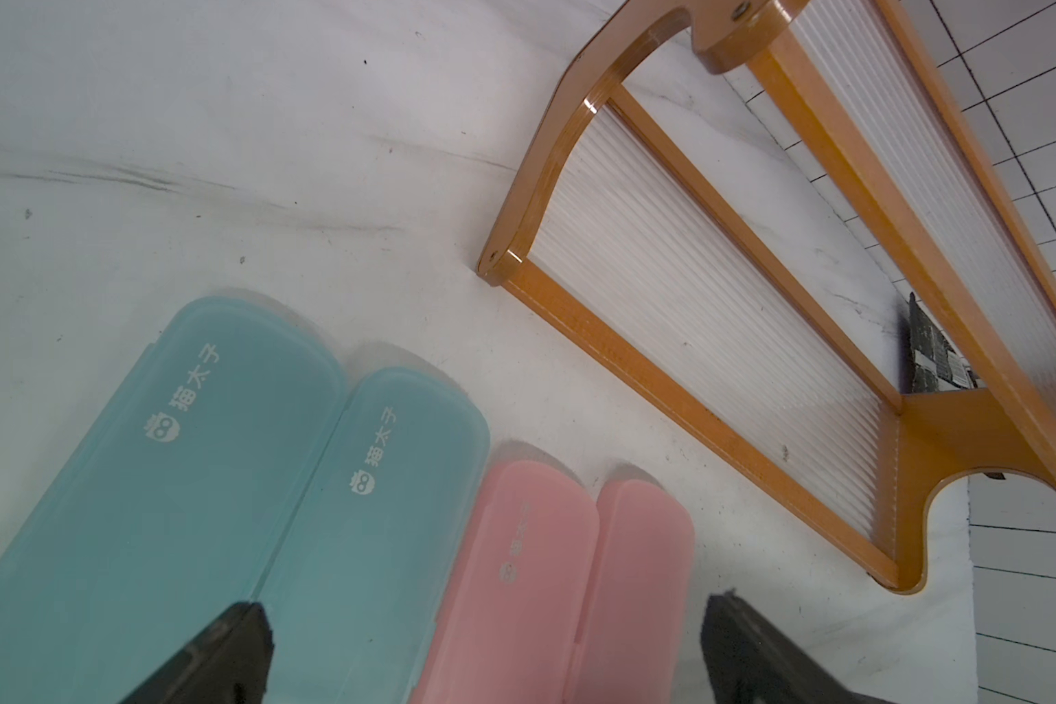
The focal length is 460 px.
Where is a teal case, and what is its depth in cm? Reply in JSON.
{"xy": [360, 569], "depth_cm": 19.5}
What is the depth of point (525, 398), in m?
0.273
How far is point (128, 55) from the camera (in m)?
0.196
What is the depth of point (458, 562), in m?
0.227
